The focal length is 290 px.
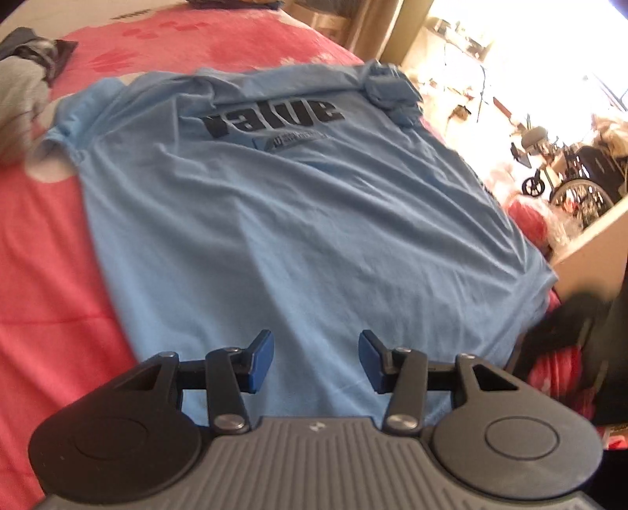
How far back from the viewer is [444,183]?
0.315 m

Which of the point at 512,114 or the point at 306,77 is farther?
the point at 512,114

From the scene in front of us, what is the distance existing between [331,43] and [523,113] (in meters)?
2.501

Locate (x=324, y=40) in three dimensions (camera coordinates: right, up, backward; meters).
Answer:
(0.018, 0.493, -0.497)

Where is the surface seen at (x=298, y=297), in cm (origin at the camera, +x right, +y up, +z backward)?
(-1.2, -2.1, -20.9)

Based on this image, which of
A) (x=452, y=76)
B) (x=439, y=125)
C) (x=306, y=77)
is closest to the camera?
(x=306, y=77)

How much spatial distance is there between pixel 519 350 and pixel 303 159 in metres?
0.249

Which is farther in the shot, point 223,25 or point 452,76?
point 452,76

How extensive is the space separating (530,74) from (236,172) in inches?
110.65

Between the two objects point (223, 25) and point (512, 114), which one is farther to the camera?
point (512, 114)

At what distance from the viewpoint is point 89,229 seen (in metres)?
0.190

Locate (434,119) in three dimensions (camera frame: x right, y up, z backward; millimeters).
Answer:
(720, 897, -1517)

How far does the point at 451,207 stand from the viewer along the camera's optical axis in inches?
11.69

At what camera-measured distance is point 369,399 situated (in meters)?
0.190

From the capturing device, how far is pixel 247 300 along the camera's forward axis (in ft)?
0.654

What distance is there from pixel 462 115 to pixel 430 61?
44.8cm

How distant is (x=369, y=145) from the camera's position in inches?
12.51

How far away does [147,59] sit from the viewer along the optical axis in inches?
13.16

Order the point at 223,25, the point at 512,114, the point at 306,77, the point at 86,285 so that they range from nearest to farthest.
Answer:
the point at 86,285 < the point at 306,77 < the point at 223,25 < the point at 512,114

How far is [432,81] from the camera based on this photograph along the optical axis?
1720 mm

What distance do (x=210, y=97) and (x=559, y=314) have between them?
373 mm

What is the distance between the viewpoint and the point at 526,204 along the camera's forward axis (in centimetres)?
111.3

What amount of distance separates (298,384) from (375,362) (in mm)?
89
